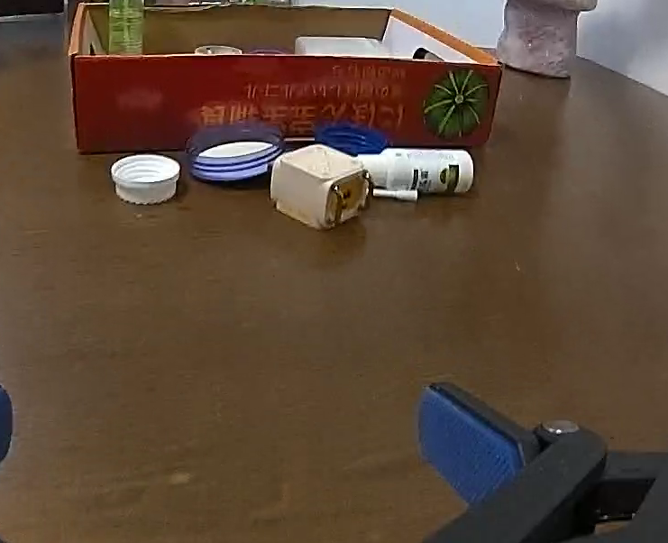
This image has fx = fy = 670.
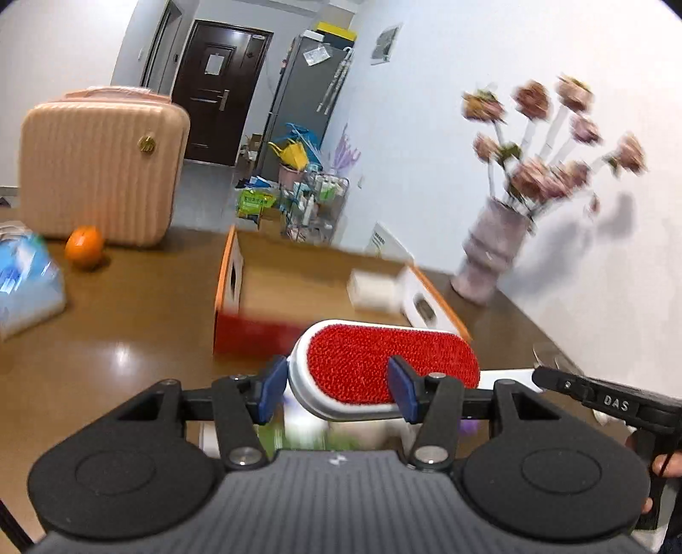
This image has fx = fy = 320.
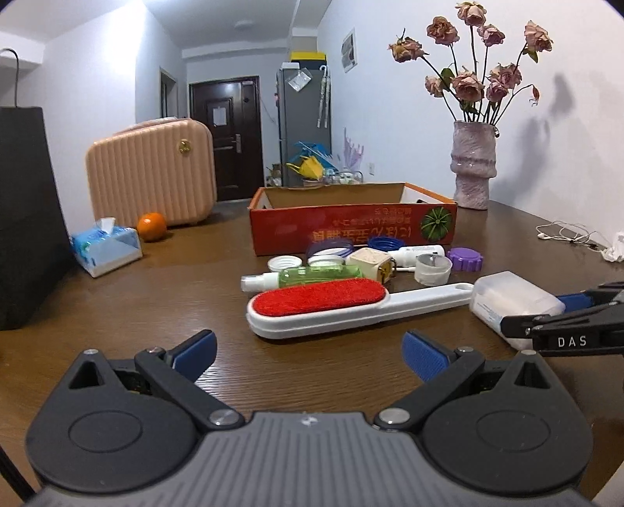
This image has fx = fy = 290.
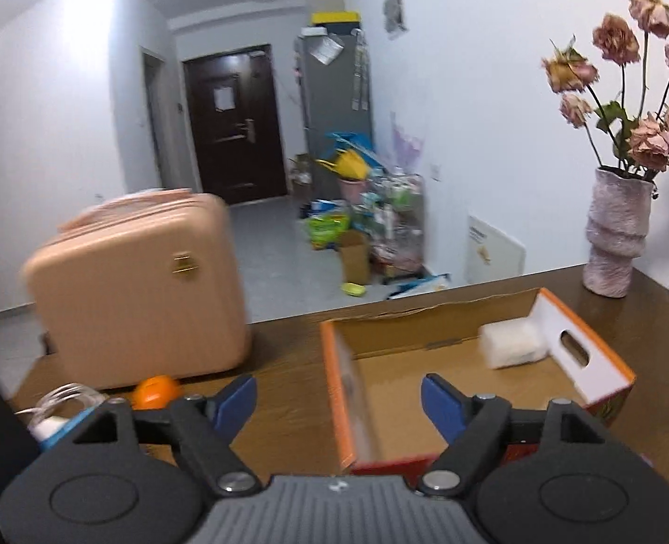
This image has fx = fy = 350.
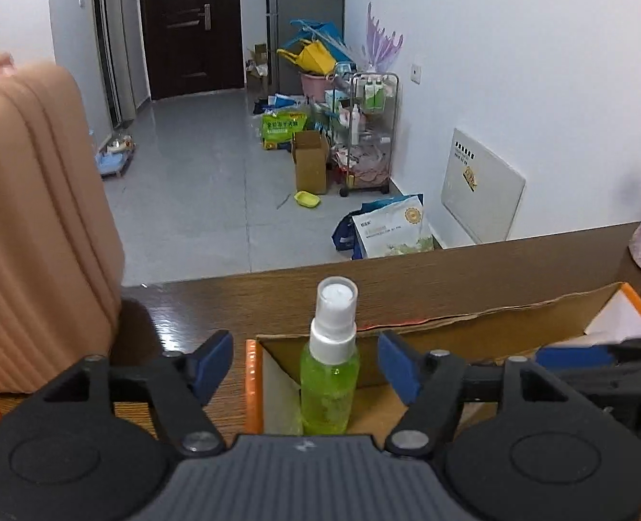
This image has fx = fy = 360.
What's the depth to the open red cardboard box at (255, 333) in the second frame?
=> 12.5 in
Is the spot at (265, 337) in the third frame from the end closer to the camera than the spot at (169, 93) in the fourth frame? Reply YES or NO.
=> YES
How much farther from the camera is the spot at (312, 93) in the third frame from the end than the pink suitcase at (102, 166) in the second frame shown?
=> 95.3 in
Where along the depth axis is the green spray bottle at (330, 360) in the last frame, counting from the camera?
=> 6.5 in
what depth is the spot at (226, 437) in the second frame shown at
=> 2.6 in
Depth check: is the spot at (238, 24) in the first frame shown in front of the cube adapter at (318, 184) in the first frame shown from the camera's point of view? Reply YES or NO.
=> NO
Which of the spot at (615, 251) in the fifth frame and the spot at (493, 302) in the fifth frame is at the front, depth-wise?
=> The spot at (493, 302) in the fifth frame
